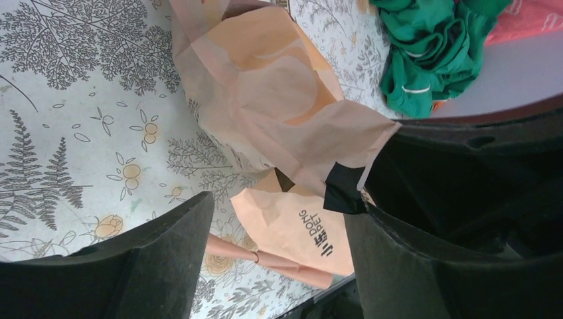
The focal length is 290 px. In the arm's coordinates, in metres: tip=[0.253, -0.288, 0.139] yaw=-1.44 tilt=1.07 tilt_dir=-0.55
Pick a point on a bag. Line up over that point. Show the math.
Bag: at (259, 78)
Spot straight below the gripper: (158, 171)
Offset right in the picture ≈ 0.001 m
Offset up in the picture ≈ 0.062 m
Picture right, in the arm's axes = (cos(yaw), sin(yaw)) = (cos(-1.44), sin(-1.44)) = (0.130, -0.991)
Picture up, in the arm's axes = (-sin(yaw), cos(yaw)) = (0.991, 0.130)
Move = offset right * picture right + offset up * picture up = 0.001 * (0.130, -0.991) + 0.062 * (0.991, 0.130) = (0.062, 0.007) m
Target = tip + move = (0.253, -0.288) + (0.062, 0.007) = (0.315, -0.281) m
Length of the move = sqrt(0.062^2 + 0.007^2) = 0.062 m
Already lined up (within 0.02 m)? 0.062 >= 0.02, so no
